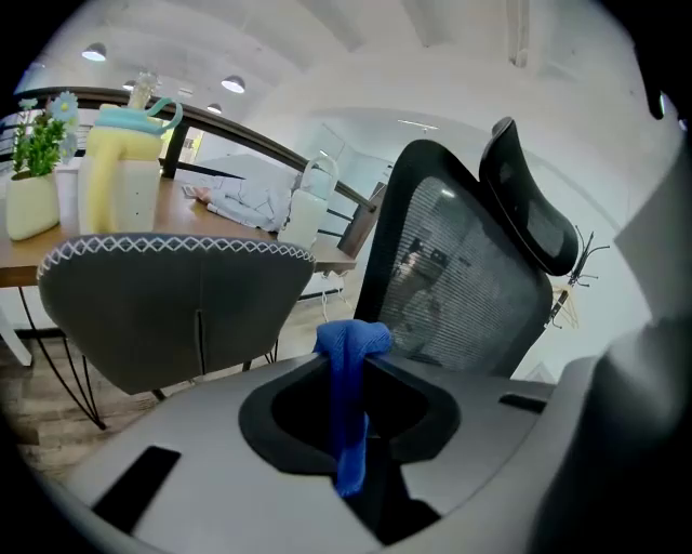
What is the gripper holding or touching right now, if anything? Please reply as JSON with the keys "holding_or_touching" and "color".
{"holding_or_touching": "a soft, fabric-like strip", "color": "blue"}
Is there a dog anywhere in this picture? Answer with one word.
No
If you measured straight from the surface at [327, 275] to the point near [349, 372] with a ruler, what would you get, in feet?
Somewhere around 5.4 feet.
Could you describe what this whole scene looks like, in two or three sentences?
This is a wide, fisheye view of a bright office-like room with white walls and ceiling lights. A dark chair with white cross-stitching stands by a wooden table that holds a flower pot and a yellow and teal jug, and a black mesh office chair with a headrest is nearby. A person's arm in a light sleeve rests on the table in the background.
